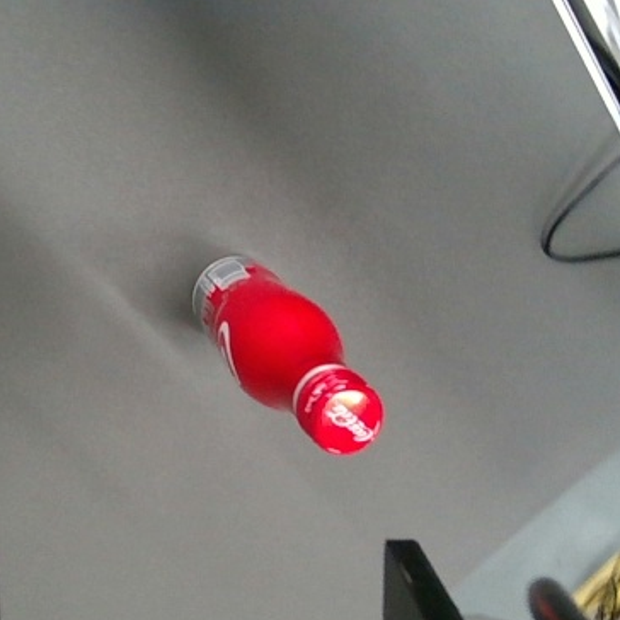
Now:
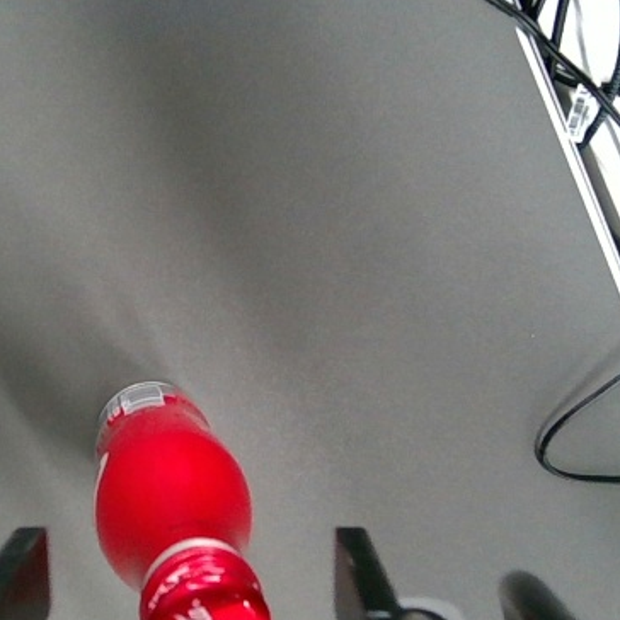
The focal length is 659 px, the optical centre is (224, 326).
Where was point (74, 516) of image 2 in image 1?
[190, 372]
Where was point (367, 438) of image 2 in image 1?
[403, 265]
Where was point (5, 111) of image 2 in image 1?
[60, 61]
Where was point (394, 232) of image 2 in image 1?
[401, 88]
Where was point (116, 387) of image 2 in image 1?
[201, 266]
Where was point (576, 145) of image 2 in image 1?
out of view
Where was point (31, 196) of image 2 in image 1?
[99, 129]
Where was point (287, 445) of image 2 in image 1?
[341, 284]
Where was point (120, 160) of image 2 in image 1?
[162, 81]
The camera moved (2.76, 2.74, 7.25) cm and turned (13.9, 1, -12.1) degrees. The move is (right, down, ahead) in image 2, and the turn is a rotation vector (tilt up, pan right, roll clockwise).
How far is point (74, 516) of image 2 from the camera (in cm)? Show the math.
Match in image 1: (190, 372)
Lens distortion: small
Without the rotation = (190, 372) rotated by (-13.9, -1, 12.1) degrees = (150, 528)
Parallax in x = 150 - 74 = 76 px
Pixels from centre = 150 - 224 = -74 px
Depth = (focal length * move right - pixels from centre * move ahead) / parallax = (659 * 2.76 - (-74) * 7.25) / 76 = (1818.84 - (-536.5)) / 76 = 2355.34 / 76 = 31.0 cm
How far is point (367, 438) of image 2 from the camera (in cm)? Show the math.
Match in image 1: (403, 265)
Lens distortion: small
Without the rotation = (403, 265) rotated by (-13.9, -1, 12.1) degrees = (385, 463)
Parallax in y = 463 - 438 = 25 px
Pixels from centre = 463 - 326 = 137 px
Depth = (focal length * move down - pixels from centre * move ahead) / parallax = (659 * 2.74 - 137 * 7.25) / 25 = (1805.66 - 993.25) / 25 = 812.41 / 25 = 32.5 cm
